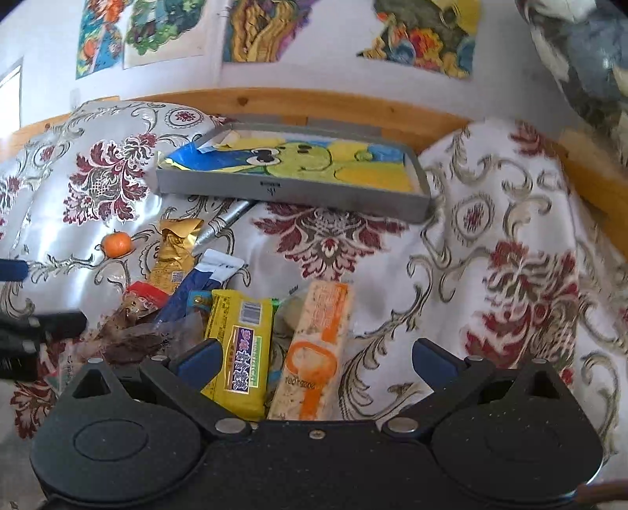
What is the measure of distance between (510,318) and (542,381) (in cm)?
15.5

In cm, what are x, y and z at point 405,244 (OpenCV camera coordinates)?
(9.2, -2.7, 29.8)

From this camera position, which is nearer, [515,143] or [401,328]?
[401,328]

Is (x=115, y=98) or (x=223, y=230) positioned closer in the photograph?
(x=223, y=230)

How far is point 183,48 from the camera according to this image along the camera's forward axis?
485mm

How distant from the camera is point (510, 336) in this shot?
186 mm

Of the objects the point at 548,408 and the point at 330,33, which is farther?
the point at 330,33

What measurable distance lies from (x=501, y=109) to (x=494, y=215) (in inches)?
16.16

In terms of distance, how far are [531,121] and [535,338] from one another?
22.62 inches

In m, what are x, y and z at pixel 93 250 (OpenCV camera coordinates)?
(-0.280, -0.026, 0.289)

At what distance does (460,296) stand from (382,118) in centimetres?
38.3

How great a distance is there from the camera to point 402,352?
22.8 cm

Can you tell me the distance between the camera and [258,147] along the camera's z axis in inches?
19.39

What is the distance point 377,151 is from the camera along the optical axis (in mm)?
498

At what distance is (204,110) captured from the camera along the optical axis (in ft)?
1.660

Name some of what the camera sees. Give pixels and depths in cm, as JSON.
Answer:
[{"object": "silver pen-like stick", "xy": [228, 222], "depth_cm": 33.1}, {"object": "gold packet", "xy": [173, 255], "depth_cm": 27.6}, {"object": "blue-and-white packet", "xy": [200, 286], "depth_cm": 25.0}, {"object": "grey tray", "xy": [291, 192], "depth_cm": 32.7}, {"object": "orange-and-white bar", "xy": [314, 353], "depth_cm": 18.4}, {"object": "wooden rail", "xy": [314, 104], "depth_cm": 48.3}]

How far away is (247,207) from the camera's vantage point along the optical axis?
355 millimetres

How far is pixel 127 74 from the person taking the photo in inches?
20.52
